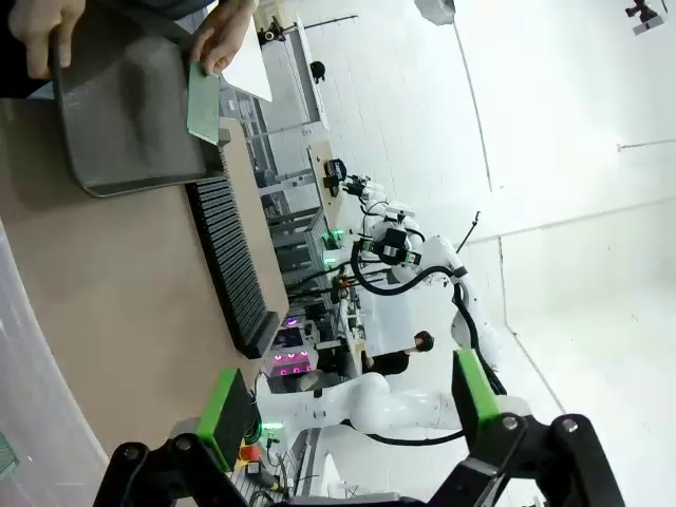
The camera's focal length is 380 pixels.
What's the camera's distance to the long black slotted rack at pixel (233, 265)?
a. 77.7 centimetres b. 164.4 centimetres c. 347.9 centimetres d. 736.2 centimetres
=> a.
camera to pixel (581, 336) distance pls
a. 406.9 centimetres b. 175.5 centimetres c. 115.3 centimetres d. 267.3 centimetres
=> a.
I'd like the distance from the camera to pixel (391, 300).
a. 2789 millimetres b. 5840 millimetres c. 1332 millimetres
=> a.
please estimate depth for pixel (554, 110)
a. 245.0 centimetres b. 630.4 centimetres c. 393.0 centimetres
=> c.
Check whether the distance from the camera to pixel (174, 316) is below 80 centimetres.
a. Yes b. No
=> a.
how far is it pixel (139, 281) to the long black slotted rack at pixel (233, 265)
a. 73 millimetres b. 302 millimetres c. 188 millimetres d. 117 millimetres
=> b.
